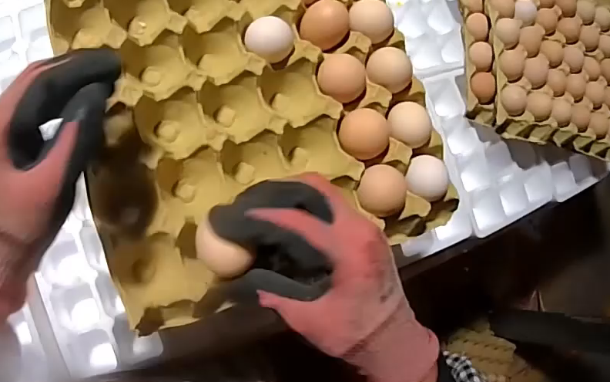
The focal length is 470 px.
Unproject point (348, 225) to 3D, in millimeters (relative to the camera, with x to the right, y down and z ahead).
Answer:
(26, 20, 275)

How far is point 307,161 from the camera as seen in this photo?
0.40 metres

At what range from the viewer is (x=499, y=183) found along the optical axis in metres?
0.67

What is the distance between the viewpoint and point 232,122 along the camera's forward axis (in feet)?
1.27

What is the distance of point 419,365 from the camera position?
0.28 metres

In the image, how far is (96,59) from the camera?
0.24 metres

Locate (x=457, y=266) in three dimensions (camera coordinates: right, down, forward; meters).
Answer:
(0.507, 0.244, 1.496)

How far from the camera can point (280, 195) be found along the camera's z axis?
29.1 cm

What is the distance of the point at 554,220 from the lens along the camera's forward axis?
5.244 feet

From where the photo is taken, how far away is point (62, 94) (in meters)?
0.23

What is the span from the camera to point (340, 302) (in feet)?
0.87
